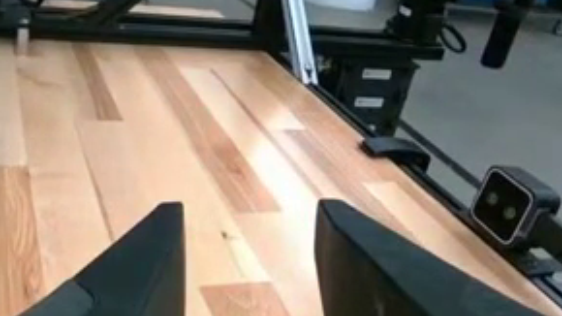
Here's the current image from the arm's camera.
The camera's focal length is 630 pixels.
sensor-to-pixel column 109, row 95 distance (centimeters) = 59.1
pixel column 347, row 169 depth (centimeters) = 56.2
relative depth pixel column 396, row 86 wrt pixel column 22, row 177 (centimeters) = 49.1
